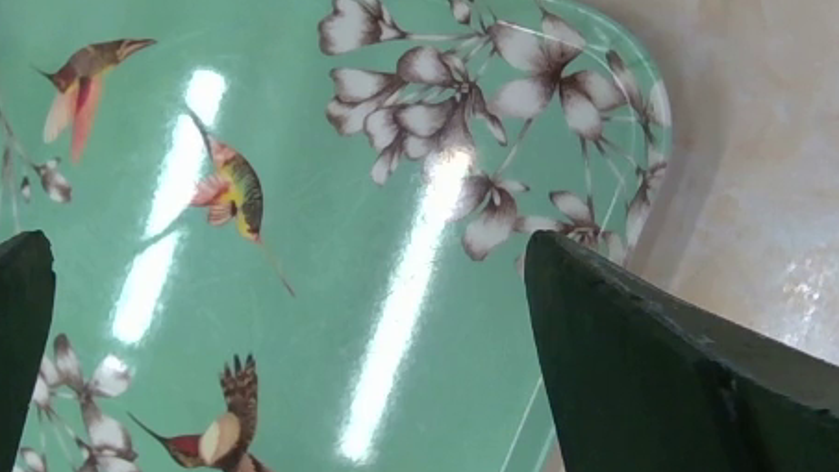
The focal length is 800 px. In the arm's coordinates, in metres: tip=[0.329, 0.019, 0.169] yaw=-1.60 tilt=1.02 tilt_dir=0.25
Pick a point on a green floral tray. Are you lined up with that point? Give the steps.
Green floral tray: pixel (225, 63)
Going straight down, the gripper lands at: (469, 232)
Offset right in the picture ≈ -0.101 m
Offset up in the picture ≈ 0.068 m
Picture right, in the arm's axes = (cos(yaw), sin(yaw)) = (cos(-1.60), sin(-1.60)) = (-0.029, -1.000)
Picture up, in the arm's axes = (-sin(yaw), cos(yaw)) = (1.000, -0.029)
Move = offset right · picture right + offset up · picture up = -0.101 · (-0.029, -1.000) + 0.068 · (1.000, -0.029) = (0.071, 0.099) m
Target = tip + move = (0.329, 0.019) + (0.071, 0.099) = (0.400, 0.118) m
Length of the move = √(0.071² + 0.099²) = 0.122 m
Lined up (within 0.02 m)? 0.122 ≥ 0.02, so no
